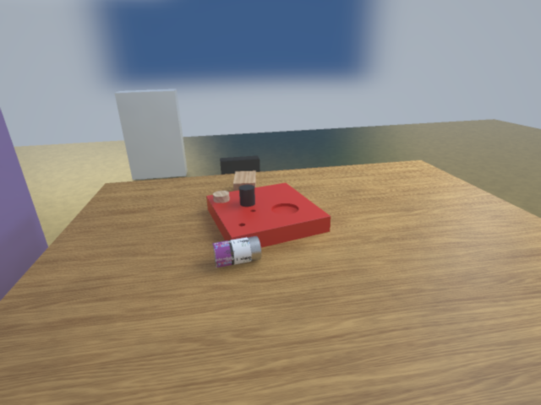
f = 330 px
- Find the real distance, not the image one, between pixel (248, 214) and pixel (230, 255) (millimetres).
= 110
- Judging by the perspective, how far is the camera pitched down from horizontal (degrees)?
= 24
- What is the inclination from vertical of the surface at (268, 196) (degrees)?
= 90
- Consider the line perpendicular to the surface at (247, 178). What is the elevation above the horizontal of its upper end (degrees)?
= 90
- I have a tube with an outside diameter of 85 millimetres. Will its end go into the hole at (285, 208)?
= no
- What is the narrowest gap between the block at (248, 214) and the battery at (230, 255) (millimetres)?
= 4
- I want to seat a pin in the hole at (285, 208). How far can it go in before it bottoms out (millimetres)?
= 6
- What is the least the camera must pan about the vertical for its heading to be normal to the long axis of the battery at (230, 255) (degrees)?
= 17
